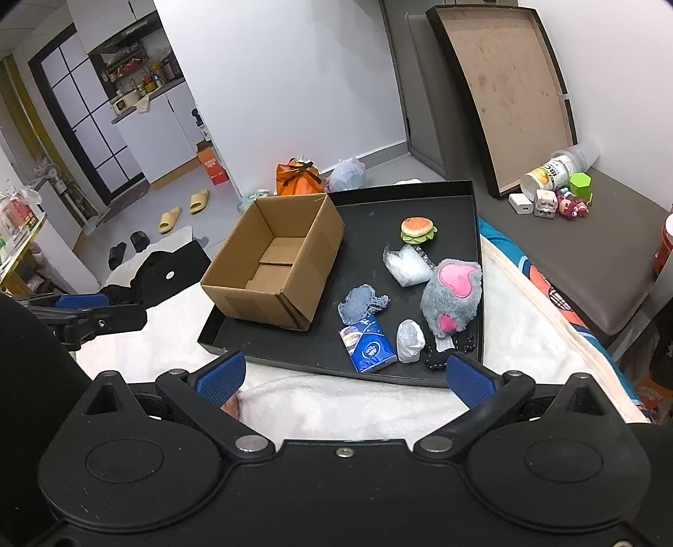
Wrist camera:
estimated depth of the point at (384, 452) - 5.5 centimetres
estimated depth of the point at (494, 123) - 54.4 centimetres
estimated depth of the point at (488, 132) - 54.3 centimetres
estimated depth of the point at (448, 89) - 51.3 centimetres
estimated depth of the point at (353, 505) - 4.1 centimetres
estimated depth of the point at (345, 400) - 37.3 centimetres
